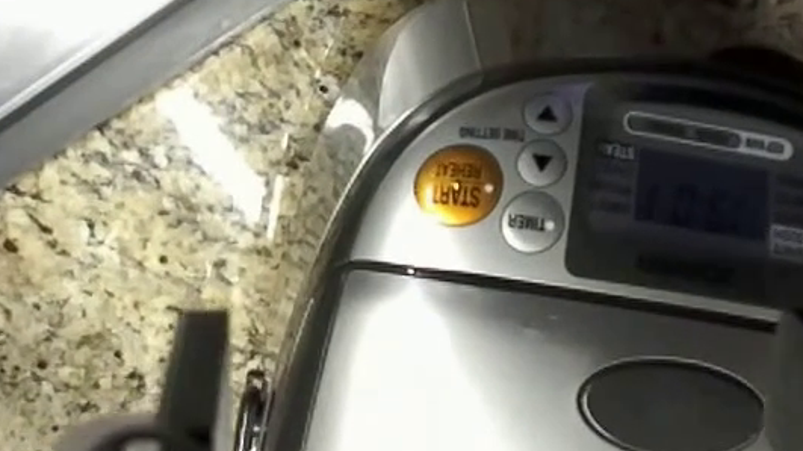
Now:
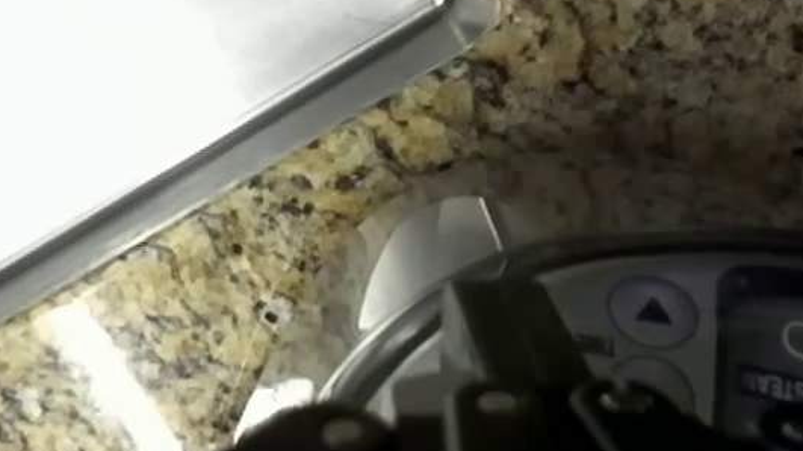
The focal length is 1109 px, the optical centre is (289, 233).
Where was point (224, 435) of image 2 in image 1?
[295, 170]
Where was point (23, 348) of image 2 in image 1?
[151, 119]
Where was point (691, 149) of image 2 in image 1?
out of view
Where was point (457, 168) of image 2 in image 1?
out of view
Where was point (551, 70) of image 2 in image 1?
out of view
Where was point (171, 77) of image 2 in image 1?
out of view
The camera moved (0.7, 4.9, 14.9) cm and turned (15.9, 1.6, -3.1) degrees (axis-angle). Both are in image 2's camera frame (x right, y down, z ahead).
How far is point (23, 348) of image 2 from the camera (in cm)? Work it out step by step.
Match in image 1: (151, 119)
Lens distortion: small
Without the rotation = (151, 119) rotated by (-15.9, -1.6, 3.1) degrees = (116, 421)
Disparity in x = 116 − 23 = 93 px
Pixels from centre = 116 − 289 = -173 px
Depth = (focal length × move right − pixels from centre × move ahead) ÷ disparity = (1109 × 0.7 − (-173) × 14.9) ÷ 93 = (776.3 − (-2577.7)) ÷ 93 = 3354 ÷ 93 = 36.1 cm
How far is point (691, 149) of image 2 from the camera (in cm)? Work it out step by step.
Match in image 1: out of view, so can't triangulate
Depth by eye ≈ 34.2 cm
